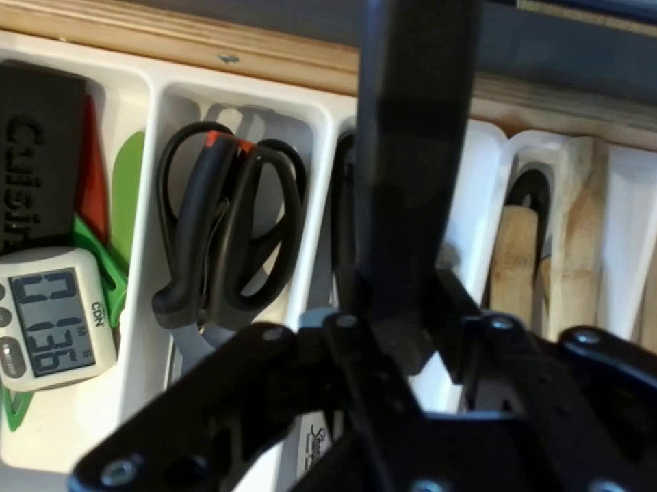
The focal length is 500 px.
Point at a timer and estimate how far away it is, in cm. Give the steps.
Position in the image: (37, 284)
Edges: (28, 249), (62, 384)
Size in pixels = sqrt((62 - 28)^2 + (384 - 249)^2) = 139 px
Physical size ≈ 8.3 cm
Depth = focal length * physical size / size in pixels = 500 * 8.3 / 139 = 29.9 cm
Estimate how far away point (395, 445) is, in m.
0.078
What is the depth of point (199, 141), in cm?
26.4
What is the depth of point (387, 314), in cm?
16.7
